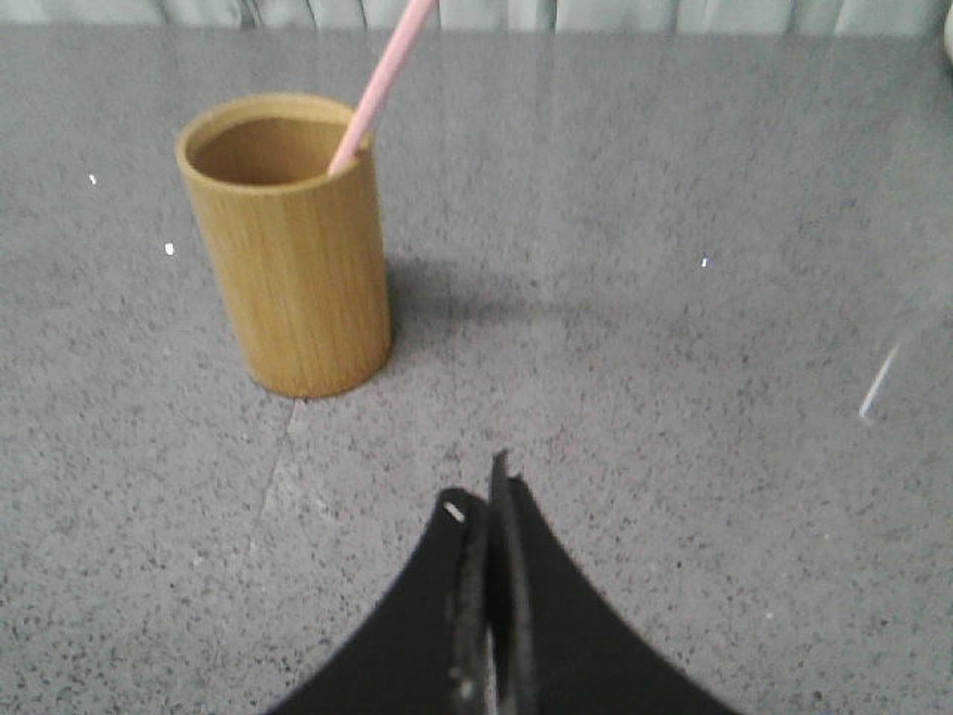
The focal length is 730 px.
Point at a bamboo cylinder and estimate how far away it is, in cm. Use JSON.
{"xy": [289, 230], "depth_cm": 30.4}
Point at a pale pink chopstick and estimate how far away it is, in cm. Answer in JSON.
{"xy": [355, 134], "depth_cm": 30.0}
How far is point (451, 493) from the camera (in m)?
0.111
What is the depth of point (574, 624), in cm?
7.5
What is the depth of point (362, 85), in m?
0.622
